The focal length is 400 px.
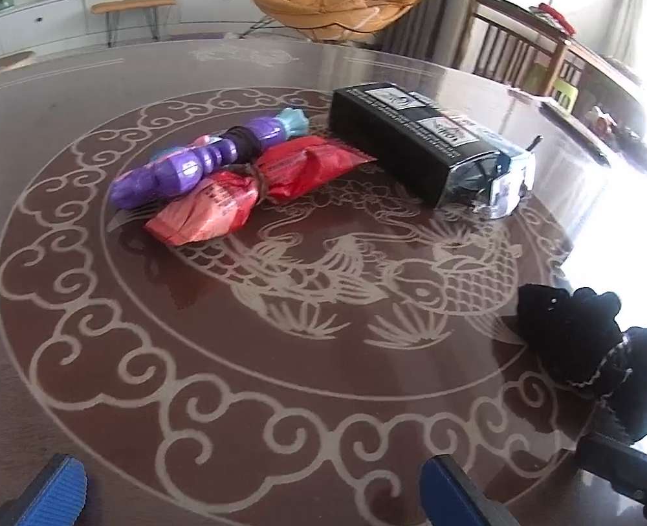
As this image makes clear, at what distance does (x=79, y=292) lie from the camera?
5.31 inches

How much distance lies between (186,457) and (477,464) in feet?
0.336

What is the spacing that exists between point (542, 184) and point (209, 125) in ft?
0.915

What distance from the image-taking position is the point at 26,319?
12.0cm

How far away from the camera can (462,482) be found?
8.6 cm

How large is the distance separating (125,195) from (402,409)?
0.143 m

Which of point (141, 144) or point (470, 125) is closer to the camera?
point (141, 144)

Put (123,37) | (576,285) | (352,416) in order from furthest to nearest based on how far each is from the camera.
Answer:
(123,37), (576,285), (352,416)

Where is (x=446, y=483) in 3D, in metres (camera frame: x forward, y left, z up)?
(0.088, -0.034, -0.054)

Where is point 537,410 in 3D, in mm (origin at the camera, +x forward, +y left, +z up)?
(147, -96, -57)

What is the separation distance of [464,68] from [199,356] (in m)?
2.554

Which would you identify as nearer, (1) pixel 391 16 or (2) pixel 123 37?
(1) pixel 391 16

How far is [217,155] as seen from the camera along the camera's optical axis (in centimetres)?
16.5

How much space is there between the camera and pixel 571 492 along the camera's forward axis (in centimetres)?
12.2

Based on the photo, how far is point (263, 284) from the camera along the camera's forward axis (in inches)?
6.20

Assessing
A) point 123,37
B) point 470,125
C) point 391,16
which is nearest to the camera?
point 470,125

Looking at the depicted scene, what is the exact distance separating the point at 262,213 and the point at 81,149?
127 millimetres

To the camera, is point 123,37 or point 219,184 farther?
point 123,37

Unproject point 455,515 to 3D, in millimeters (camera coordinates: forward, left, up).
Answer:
(80, -36, -60)

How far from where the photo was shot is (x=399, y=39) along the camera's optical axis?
2.325 metres

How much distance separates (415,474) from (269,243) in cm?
11.2

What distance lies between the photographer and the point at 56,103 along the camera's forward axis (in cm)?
25.3

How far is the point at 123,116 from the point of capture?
0.242 meters
